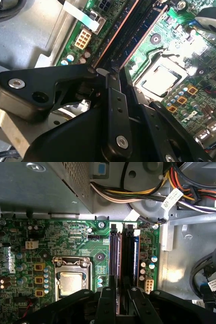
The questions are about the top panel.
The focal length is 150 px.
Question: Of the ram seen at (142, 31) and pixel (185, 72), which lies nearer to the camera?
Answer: Looks like the ram seen at (142, 31).

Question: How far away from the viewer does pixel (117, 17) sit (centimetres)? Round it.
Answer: Pixel (117, 17) sits about 15 centimetres away.

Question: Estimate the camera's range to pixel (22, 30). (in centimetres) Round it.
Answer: Estimated at 17 centimetres.

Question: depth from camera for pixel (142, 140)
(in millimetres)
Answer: Pixel (142, 140) sits about 78 millimetres away.

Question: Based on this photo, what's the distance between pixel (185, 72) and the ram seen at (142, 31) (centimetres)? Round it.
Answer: approx 8 centimetres

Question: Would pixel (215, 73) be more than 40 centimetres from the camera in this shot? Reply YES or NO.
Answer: NO.

